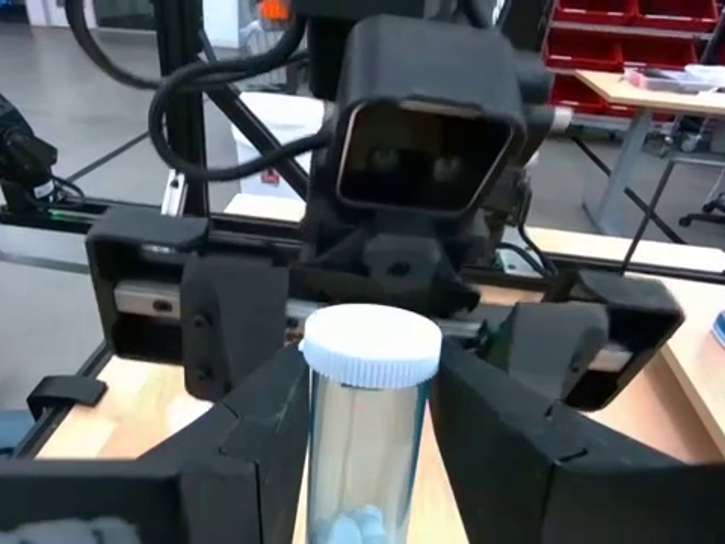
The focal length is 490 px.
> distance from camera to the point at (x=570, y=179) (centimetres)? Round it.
349 cm
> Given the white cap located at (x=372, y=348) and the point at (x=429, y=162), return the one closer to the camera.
The white cap located at (x=372, y=348)
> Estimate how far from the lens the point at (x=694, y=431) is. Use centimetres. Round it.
44 cm
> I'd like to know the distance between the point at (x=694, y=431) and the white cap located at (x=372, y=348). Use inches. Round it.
19 in
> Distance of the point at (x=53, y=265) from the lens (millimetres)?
1985 mm
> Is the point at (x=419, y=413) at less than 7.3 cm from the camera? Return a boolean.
False
